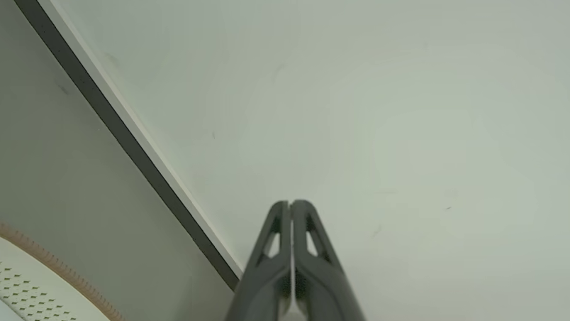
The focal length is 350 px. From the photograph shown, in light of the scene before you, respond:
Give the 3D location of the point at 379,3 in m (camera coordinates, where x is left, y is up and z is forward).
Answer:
(-0.149, 0.245, 0.555)

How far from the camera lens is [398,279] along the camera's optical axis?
0.871m

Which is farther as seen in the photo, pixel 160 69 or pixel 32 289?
pixel 160 69

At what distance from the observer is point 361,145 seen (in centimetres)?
68.4

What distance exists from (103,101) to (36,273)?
0.409 meters

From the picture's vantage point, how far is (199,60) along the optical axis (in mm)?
627

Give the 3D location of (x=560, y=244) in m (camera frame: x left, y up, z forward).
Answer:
(-0.630, -0.191, 0.763)

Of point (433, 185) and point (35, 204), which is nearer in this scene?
point (35, 204)

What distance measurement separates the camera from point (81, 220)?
595 millimetres

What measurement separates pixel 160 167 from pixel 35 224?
0.270m

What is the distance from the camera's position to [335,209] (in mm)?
772

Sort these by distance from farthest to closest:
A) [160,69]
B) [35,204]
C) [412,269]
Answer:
[412,269], [160,69], [35,204]

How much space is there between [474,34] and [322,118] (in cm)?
28.2

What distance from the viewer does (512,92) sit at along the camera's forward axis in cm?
60.6

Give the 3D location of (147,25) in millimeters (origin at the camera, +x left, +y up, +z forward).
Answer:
(234, 231, 603)

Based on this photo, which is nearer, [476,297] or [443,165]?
[443,165]

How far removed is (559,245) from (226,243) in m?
0.784

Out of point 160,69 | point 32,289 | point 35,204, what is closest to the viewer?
point 32,289

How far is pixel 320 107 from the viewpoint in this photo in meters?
0.651

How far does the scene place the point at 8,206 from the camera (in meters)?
0.489

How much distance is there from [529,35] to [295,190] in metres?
0.494

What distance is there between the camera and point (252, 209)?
800mm

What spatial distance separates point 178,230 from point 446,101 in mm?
648
